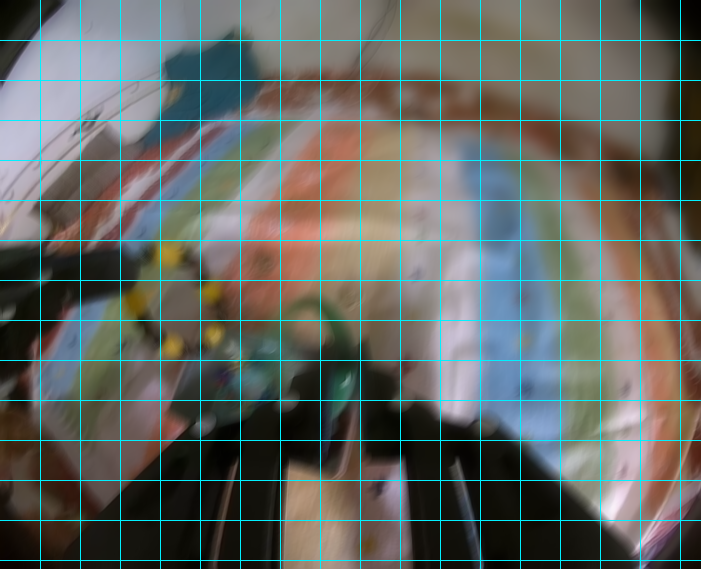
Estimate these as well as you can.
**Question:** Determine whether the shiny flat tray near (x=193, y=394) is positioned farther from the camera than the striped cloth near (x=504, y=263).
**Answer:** no

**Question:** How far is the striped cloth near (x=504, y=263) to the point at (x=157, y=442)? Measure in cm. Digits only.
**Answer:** 45.3

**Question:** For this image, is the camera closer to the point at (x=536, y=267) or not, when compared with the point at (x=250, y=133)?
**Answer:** yes

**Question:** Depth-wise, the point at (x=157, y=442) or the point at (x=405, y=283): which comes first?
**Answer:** point at (x=157, y=442)

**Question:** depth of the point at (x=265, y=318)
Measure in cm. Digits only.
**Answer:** 28.2

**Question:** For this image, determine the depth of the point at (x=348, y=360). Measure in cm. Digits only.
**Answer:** 11.7

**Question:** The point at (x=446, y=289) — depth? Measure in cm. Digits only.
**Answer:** 29.3

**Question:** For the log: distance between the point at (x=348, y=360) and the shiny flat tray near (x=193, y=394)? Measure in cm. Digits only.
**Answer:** 15.8

